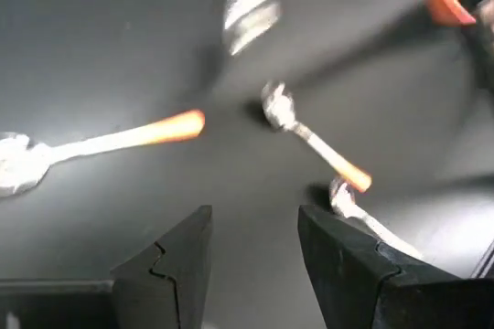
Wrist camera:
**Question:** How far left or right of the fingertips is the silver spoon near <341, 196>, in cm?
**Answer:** 10.5 cm right

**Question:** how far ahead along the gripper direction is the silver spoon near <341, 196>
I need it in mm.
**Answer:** 181 mm

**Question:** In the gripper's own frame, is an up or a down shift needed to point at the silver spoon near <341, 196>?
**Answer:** down

